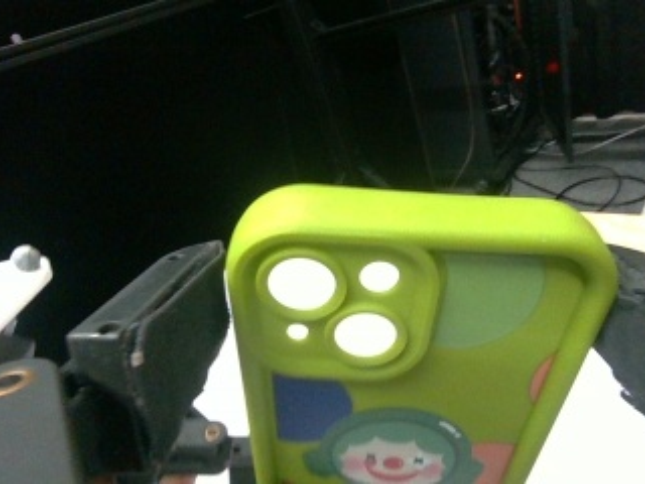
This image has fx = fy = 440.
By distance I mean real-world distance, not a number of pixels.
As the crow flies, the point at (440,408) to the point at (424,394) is 0.5 cm.
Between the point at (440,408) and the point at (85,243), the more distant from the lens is the point at (85,243).
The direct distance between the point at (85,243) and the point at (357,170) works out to 94.6 cm.
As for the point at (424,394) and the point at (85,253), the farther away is the point at (85,253).
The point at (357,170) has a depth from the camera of 165.2 cm.
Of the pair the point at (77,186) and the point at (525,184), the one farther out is the point at (525,184).
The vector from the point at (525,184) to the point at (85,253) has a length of 154.0 cm.
